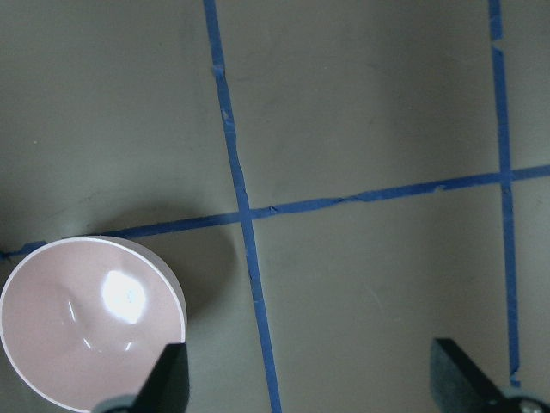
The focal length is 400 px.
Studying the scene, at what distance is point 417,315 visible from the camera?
0.374 metres

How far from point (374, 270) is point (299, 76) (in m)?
0.187

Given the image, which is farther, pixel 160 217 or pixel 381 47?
pixel 160 217

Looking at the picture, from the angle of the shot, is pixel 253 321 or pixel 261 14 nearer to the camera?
pixel 261 14

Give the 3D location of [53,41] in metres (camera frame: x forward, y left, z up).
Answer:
(0.341, 0.195, 0.140)

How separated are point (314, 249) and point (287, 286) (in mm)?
43

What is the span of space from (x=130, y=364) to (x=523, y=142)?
40.8 centimetres

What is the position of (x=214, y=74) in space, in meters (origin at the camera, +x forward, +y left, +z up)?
(0.343, 0.057, 0.112)

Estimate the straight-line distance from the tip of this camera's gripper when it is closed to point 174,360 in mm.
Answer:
55

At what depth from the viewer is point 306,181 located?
357 millimetres

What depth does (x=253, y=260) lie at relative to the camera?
1.213 ft

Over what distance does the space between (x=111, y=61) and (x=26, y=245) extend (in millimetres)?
191

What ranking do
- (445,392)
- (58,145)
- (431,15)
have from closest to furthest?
(445,392) < (431,15) < (58,145)

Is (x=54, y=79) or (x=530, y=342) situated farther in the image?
(x=530, y=342)

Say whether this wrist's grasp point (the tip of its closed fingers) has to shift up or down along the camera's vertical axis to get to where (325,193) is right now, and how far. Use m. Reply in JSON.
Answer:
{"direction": "up", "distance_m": 0.070}

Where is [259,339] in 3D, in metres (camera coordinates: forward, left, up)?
(0.382, 0.019, -0.130)

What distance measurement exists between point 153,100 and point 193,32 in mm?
67

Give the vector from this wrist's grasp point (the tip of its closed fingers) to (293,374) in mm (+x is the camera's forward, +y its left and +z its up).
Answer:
(227, -2, -106)

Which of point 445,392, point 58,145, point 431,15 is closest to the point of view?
point 445,392

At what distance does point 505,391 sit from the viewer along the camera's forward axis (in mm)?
385

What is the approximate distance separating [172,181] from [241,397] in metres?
0.223

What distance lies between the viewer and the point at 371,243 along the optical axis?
1.195ft

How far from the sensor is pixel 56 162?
359 millimetres

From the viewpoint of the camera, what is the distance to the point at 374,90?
0.343 m

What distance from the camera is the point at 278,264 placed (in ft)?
1.212

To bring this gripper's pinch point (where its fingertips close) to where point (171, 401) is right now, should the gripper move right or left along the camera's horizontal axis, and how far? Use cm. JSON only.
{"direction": "left", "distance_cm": 4.4}

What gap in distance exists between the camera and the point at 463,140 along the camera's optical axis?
34.8 cm
